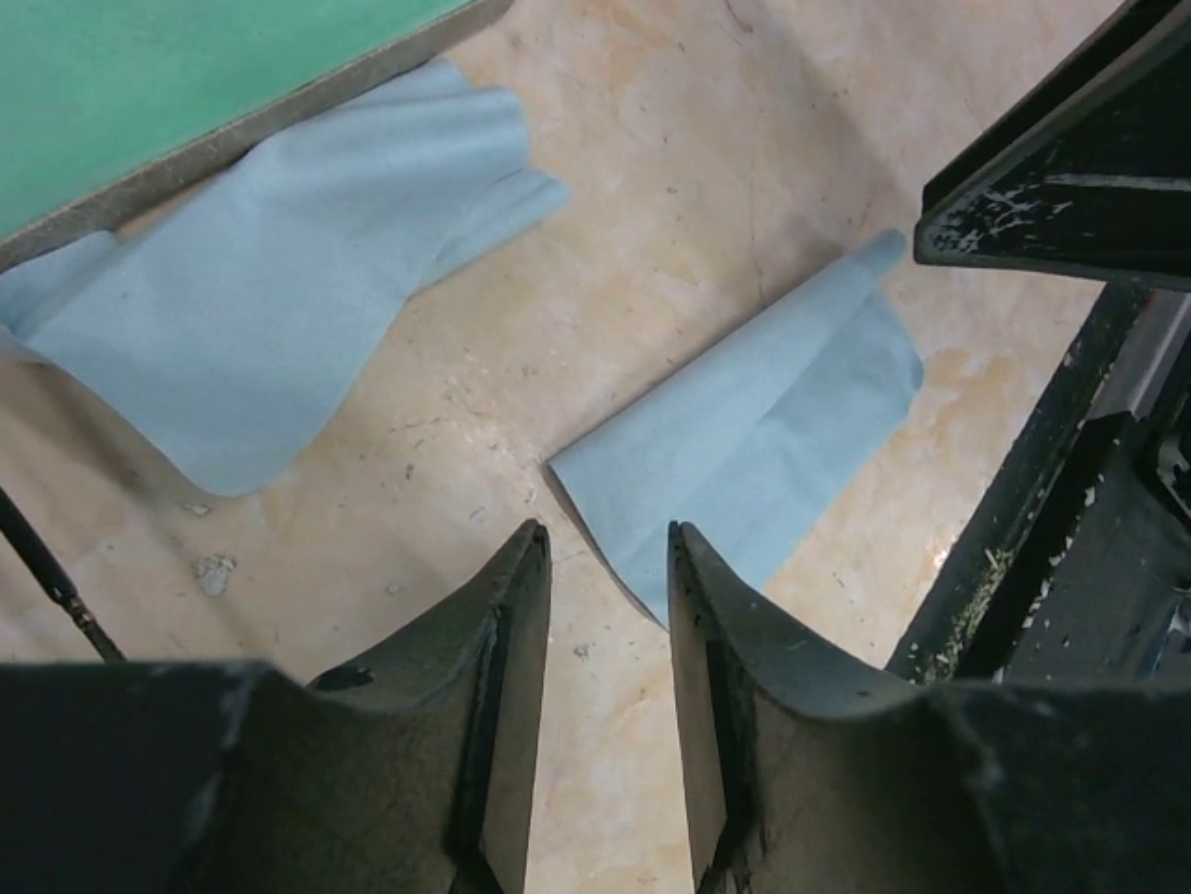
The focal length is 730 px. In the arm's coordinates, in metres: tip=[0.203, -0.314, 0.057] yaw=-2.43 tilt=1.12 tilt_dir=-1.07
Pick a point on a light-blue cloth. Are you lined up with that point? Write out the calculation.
Light-blue cloth: at (754, 436)
Where the gripper would land if lowered straight down: (543, 554)
Gap right in the image ≈ 0.067 m
Gap up in the image ≈ 0.038 m
Image right, in the arm's axes = (cos(yaw), sin(yaw)) = (cos(-2.43), sin(-2.43)) = (-0.757, -0.653)
Image up, in the arm's axes = (-sin(yaw), cos(yaw)) = (0.653, -0.757)
Move = gap right × image right + gap up × image up = 0.067 × (-0.757, -0.653) + 0.038 × (0.653, -0.757) = (-0.026, -0.073) m
Target = tip + move = (0.203, -0.314) + (-0.026, -0.073) = (0.177, -0.387) m
Length of the move = √((-0.026)² + (-0.073)²) = 0.077 m
Lined up (within 0.02 m)? 0.077 ≥ 0.02, so no
